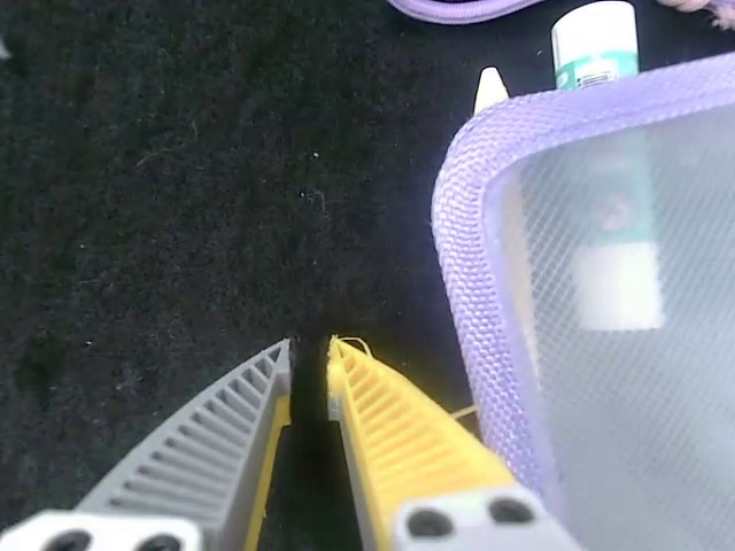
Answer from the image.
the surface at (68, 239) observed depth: 15.2 centimetres
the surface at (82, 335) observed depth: 15.1 centimetres
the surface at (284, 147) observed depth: 15.5 centimetres
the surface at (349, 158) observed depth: 15.6 centimetres
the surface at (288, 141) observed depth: 15.6 centimetres
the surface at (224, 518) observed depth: 7.9 centimetres
